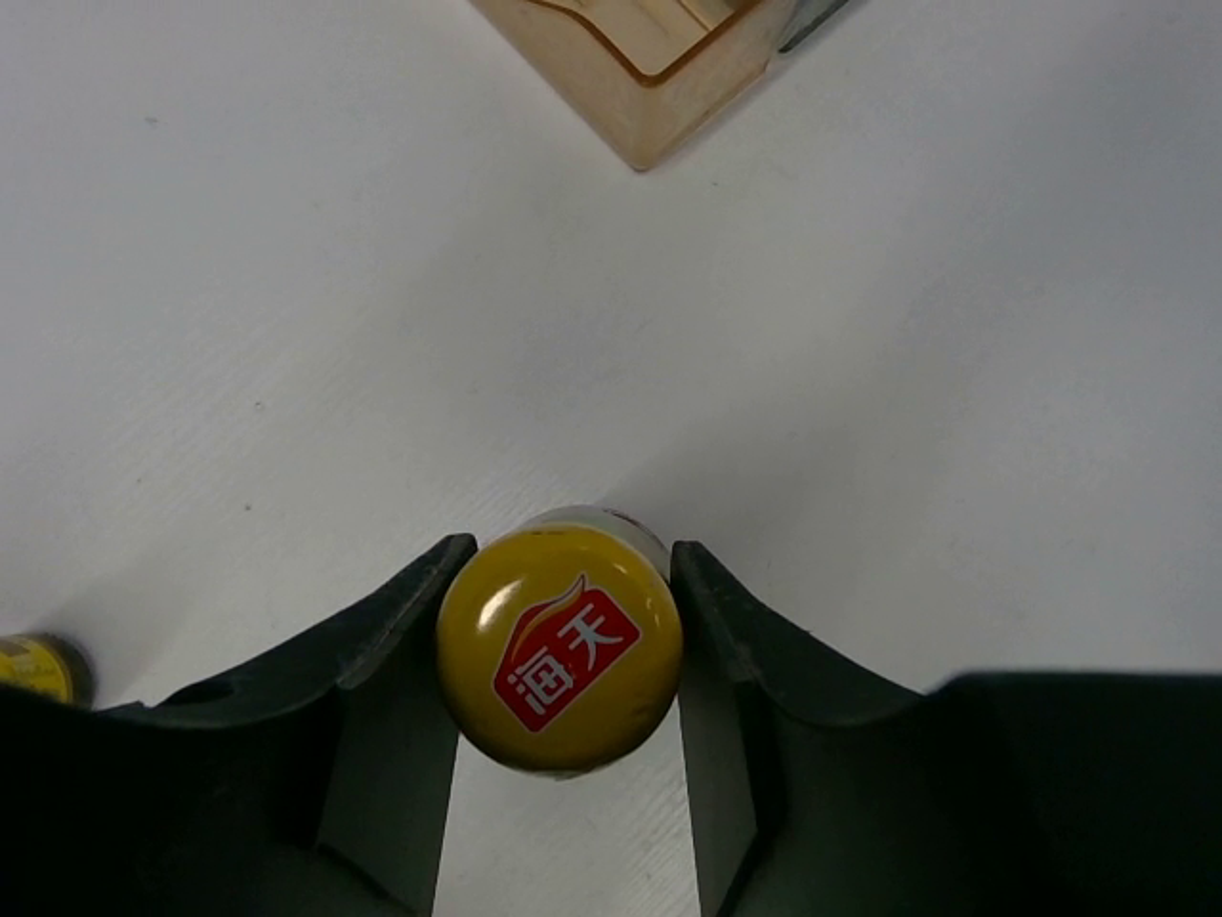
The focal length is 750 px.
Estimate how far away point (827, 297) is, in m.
0.295
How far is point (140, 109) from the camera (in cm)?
30.2
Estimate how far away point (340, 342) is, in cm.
29.1
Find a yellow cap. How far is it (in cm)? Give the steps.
Position in the image: (558, 625)
Edges: (560, 524), (560, 772)
Span in the image = 772 − 524 = 248 px
Physical span ≈ 3.2 cm
Distance = focal length × physical span ÷ span in the image = 750 × 3.2 ÷ 248 = 9.7 cm
